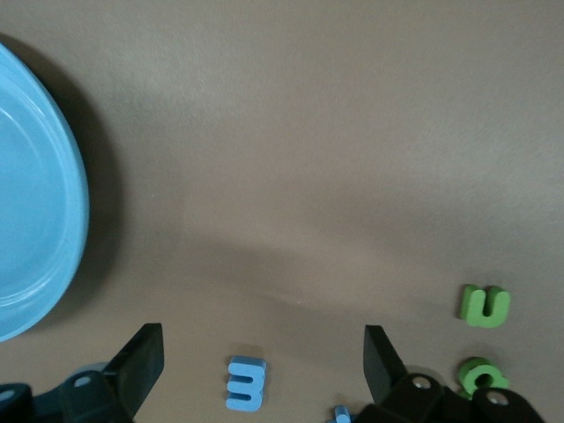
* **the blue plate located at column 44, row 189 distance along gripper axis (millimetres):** 47
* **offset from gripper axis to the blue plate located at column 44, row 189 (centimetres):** left 13.5 and up 7.4
